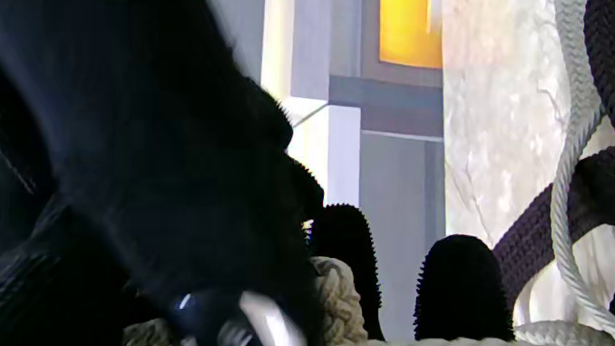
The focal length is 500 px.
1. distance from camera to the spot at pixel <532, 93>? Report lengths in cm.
36.2 centimeters
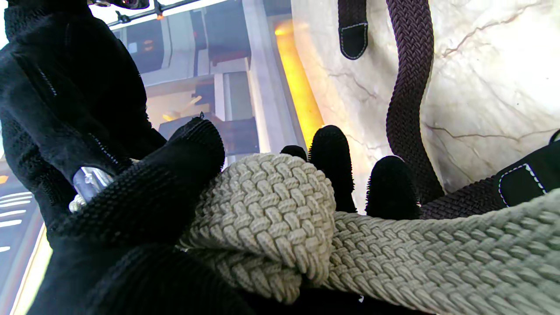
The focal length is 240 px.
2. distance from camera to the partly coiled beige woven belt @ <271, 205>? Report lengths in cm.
7.4 centimeters
